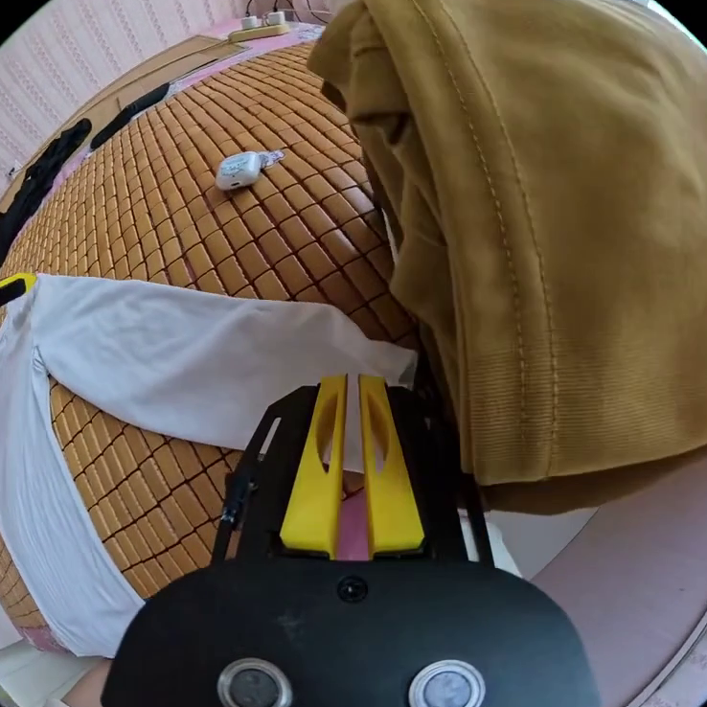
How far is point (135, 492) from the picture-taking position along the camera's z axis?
180 mm

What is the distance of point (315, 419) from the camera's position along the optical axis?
89 millimetres

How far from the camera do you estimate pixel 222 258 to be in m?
0.220

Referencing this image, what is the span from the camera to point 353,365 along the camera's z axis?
19.4 cm

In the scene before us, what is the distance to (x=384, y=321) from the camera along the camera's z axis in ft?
0.658

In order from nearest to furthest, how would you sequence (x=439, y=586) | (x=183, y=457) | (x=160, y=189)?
(x=439, y=586) < (x=183, y=457) < (x=160, y=189)

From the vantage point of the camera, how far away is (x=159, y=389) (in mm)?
194

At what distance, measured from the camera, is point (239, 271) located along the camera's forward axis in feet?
0.707

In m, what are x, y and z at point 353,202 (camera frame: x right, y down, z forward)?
(0.000, -0.140, 0.229)

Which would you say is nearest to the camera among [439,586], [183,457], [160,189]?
[439,586]

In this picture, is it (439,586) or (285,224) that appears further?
(285,224)

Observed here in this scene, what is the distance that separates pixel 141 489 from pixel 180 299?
0.178 meters

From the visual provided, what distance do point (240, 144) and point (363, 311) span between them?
0.279 m

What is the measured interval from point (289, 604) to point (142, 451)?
24.2cm

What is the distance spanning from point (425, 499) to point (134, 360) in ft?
0.860

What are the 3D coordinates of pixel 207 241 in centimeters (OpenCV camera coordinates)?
(-13.9, -10.9, 22.5)

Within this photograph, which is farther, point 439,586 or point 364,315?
point 364,315

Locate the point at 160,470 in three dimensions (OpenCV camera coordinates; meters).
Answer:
(-0.171, 0.100, 0.186)

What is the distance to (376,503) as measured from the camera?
0.207 ft

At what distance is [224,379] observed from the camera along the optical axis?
196mm

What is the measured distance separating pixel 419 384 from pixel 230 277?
180 millimetres

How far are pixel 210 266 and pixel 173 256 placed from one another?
0.170 ft

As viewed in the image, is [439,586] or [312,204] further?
[312,204]
